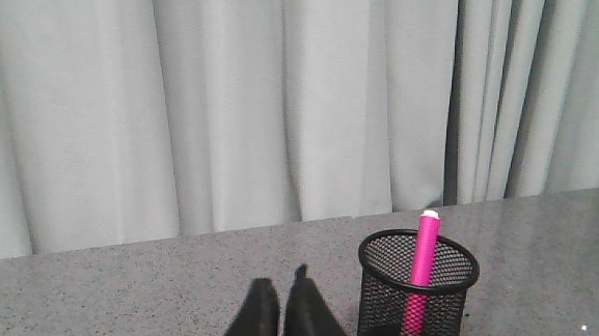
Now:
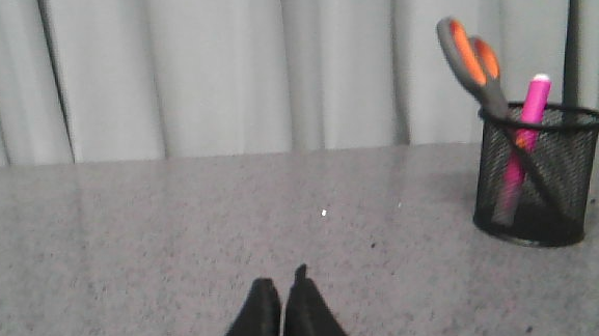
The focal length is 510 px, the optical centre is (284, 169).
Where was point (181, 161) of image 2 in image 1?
[49, 260]
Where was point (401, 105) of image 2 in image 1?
[292, 179]
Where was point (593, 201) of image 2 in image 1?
[467, 315]
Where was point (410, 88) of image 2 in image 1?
[301, 166]
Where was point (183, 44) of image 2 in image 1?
[49, 127]
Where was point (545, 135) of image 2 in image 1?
[419, 297]
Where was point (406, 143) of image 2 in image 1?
[298, 217]
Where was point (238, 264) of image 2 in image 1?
out of view
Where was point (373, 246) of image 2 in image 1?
out of view
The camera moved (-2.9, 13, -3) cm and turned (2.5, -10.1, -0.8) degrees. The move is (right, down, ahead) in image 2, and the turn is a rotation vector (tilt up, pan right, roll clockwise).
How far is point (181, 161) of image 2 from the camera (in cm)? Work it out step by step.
Same point in image 1: (49, 260)
Lens distortion: small
With the camera's turn undone = (49, 260) rotated by (-2.5, 10.1, 0.8) degrees = (148, 274)
Shift in y = 274 - 161 = 113 px
Pixels from centre = 274 - 169 = 105 px
Depth = (focal length · move down - pixels from centre · move ahead) / shift = (510 · 13 - 105 · (-3)) / 113 = (6630 - (-315)) / 113 = 6945 / 113 = 61.5 cm
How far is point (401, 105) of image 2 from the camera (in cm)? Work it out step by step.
Same point in image 1: (292, 179)
Lens distortion: small
With the camera's turn undone = (292, 179) rotated by (-2.5, 10.1, 0.8) degrees = (383, 202)
Shift in y = 202 - 105 = 97 px
Pixels from centre = 202 - 169 = 33 px
Depth = (focal length · move down - pixels from centre · move ahead) / shift = (510 · 13 - 33 · (-3)) / 97 = (6630 - (-99)) / 97 = 6729 / 97 = 69.4 cm
